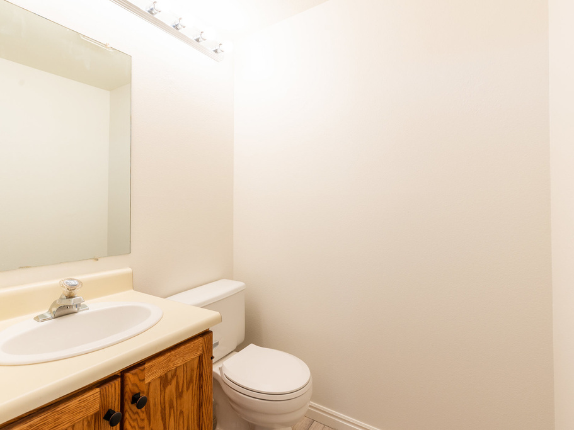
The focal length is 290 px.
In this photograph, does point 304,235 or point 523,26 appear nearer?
point 523,26

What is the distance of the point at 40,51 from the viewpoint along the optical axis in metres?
1.09

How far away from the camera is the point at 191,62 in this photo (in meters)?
1.66

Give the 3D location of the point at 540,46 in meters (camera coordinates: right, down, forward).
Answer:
(1.01, -0.67, 1.15)

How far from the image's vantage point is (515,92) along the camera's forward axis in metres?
1.20

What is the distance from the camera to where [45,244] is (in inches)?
43.3

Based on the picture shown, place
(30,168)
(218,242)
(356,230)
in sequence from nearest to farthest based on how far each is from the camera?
(30,168), (356,230), (218,242)

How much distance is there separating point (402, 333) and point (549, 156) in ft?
3.22

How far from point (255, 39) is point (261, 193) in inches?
39.5

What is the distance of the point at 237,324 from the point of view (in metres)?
1.67

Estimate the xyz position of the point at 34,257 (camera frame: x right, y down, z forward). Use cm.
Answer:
(-93, 16, 107)

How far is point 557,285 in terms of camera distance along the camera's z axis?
41.8 inches

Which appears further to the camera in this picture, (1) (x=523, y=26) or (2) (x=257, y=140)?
(2) (x=257, y=140)

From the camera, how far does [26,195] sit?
1.06 m

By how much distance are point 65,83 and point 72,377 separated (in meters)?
1.10

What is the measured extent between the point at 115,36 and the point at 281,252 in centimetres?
136

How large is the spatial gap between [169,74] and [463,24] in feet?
4.68

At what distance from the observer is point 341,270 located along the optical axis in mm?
1595

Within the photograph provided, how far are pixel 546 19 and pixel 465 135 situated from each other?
0.49 metres

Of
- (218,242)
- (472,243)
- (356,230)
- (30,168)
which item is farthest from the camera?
(218,242)

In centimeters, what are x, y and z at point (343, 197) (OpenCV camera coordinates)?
(31, -10, 158)

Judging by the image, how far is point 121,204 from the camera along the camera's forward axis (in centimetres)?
133

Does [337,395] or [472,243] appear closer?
[472,243]
